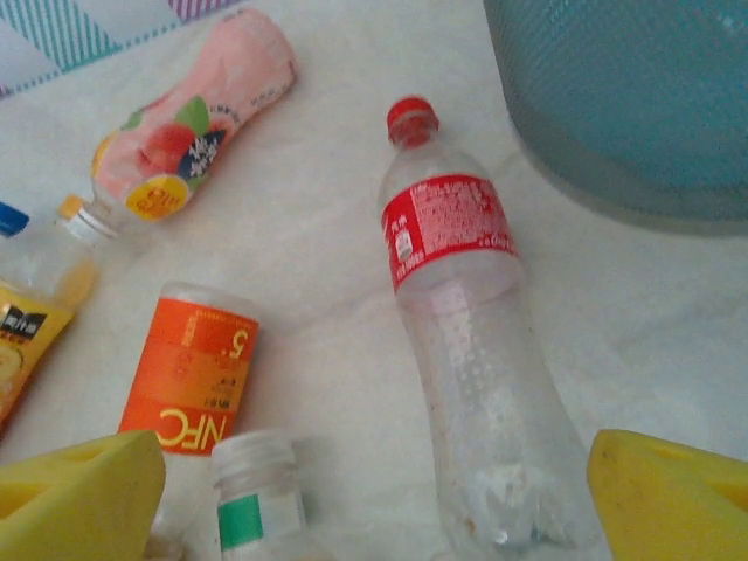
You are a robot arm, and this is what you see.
Prompt: Suppose the green-labelled bottle seen at (263, 504) was the goal and the gripper had been traveling to the left as the camera sees it. Has it overshot or stopped short?
1) overshot 2) stopped short
Response: 2) stopped short

Prompt: To bring the green-labelled bottle seen at (263, 504) and the gripper together by moving only the green-labelled bottle seen at (263, 504), which way should it go in the camera view: right or left?
1) right 2) left
Response: 1) right

Prompt: For the slowest grab of the bin seen at (631, 105), should the gripper parked at the right or left edge of the picture be used?
1) right 2) left
Response: 2) left

Prompt: Would the bin seen at (631, 105) sit on the left once the photo is rotated through 180 degrees?
1) yes 2) no
Response: 1) yes

Prompt: If you stood behind the camera looking the way it points, which hand would be on the side of the orange NFC bottle seen at (193, 374): left or right?
1) left 2) right
Response: 1) left

